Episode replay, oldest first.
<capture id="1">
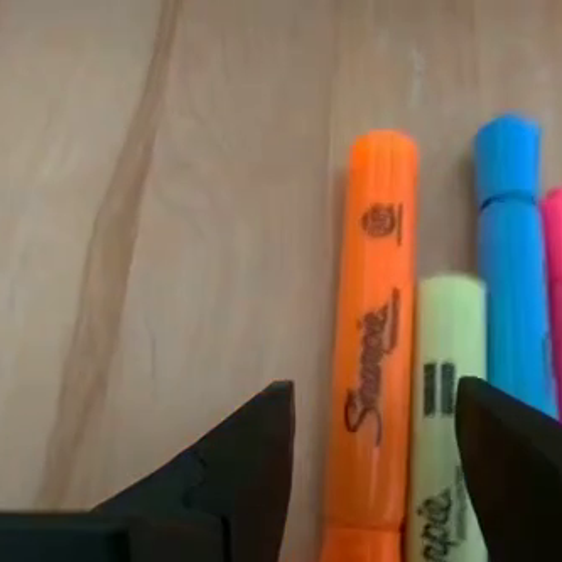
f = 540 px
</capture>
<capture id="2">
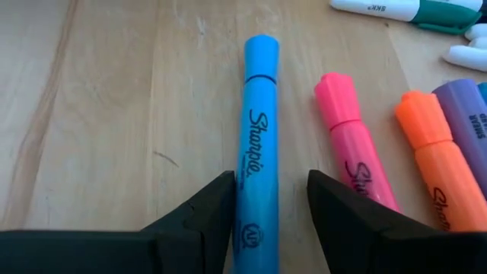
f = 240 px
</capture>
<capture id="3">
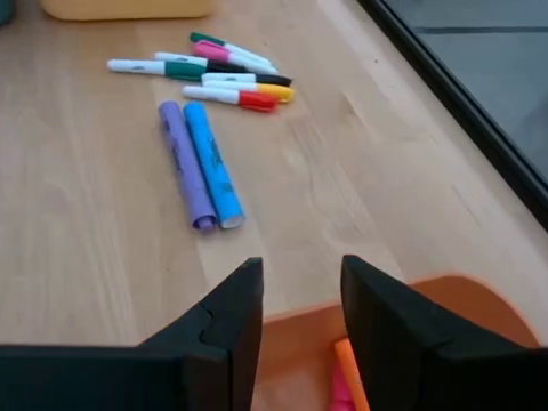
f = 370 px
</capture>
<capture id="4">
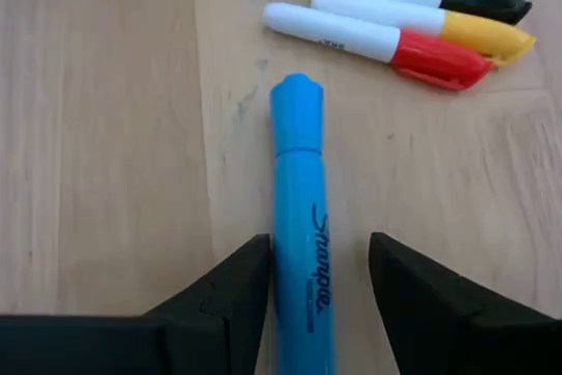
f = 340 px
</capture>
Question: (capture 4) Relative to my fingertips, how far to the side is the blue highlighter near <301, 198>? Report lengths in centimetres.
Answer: left 0.6

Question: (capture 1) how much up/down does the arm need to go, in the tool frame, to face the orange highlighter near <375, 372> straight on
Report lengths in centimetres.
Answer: up 0.4

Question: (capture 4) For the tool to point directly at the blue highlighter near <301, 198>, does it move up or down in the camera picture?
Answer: up

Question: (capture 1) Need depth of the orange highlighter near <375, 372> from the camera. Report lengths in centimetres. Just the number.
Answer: 11.2

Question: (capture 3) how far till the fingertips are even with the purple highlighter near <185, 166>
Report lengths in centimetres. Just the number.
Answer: 17.1

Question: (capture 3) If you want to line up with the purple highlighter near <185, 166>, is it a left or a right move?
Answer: left

